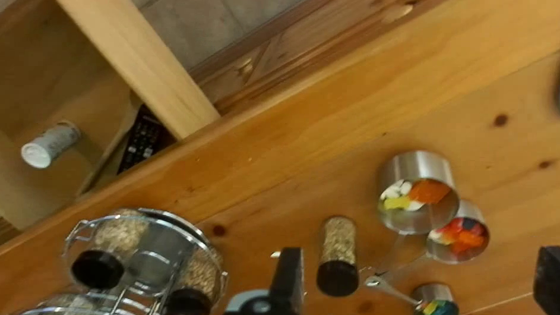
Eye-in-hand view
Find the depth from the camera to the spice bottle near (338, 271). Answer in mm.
437 millimetres from the camera.
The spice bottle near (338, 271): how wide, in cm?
The spice bottle near (338, 271): about 3.7 centimetres.
